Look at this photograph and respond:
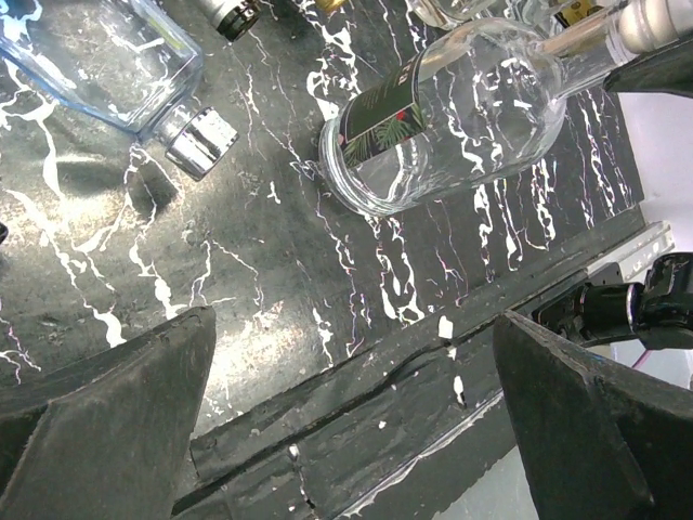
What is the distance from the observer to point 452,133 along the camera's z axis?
0.865 feet

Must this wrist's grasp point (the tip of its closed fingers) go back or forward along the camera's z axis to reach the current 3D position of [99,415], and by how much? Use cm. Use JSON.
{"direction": "back", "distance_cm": 6.4}

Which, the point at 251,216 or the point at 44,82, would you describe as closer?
the point at 44,82

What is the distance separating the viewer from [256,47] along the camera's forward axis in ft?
1.11

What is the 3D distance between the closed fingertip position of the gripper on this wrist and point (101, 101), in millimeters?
148

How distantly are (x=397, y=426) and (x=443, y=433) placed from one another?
51 millimetres

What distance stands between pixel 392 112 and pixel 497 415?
306 mm

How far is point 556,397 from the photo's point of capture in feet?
0.34

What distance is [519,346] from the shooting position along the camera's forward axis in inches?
4.94

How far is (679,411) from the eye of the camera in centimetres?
6.8

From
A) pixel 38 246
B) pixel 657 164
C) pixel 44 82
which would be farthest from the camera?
pixel 657 164

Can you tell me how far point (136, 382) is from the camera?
0.10 metres

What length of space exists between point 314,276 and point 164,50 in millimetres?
179

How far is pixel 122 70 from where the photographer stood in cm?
20.6

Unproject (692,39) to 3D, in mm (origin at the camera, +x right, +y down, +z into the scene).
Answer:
(146, -93, 192)

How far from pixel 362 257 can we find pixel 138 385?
278mm

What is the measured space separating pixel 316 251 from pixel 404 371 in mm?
128

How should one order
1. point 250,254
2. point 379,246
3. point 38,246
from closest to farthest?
point 38,246 → point 250,254 → point 379,246

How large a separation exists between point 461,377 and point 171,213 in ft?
0.94

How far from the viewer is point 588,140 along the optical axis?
1.992 ft

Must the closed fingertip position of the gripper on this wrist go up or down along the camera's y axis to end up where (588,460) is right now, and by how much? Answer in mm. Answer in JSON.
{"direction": "down", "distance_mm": 19}

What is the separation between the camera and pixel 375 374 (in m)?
0.37

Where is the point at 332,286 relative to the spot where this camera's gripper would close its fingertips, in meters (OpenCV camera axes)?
(-0.012, 0.001, 0.203)

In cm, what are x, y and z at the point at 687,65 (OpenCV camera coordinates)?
(14.8, -8.4, 19.7)

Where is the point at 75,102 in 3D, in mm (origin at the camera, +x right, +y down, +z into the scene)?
(-115, -67, 201)

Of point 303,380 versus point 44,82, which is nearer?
point 44,82

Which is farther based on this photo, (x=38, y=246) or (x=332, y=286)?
(x=332, y=286)
